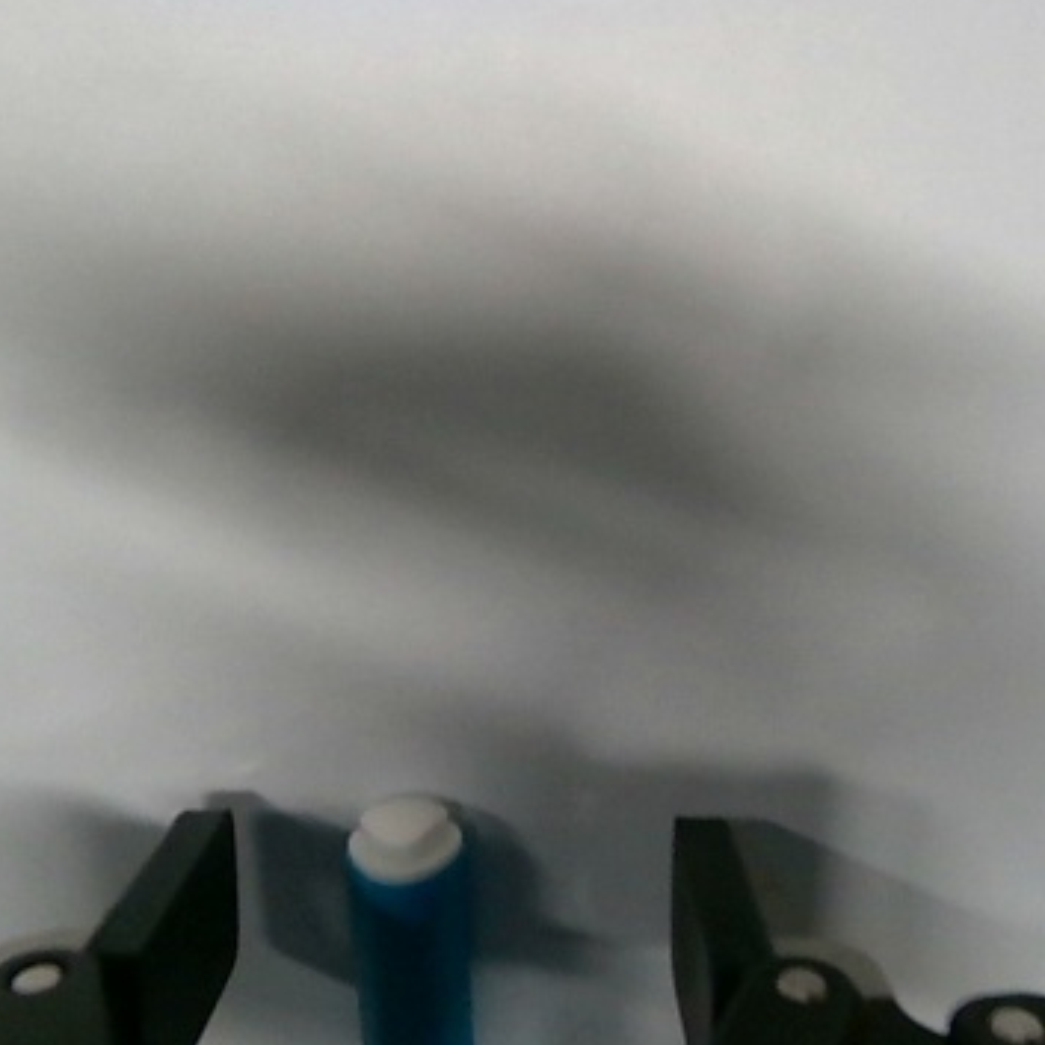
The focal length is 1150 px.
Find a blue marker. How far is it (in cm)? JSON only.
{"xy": [415, 990], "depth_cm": 15.2}
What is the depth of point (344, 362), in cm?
14.9
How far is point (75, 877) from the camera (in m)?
0.17
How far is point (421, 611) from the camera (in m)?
0.15
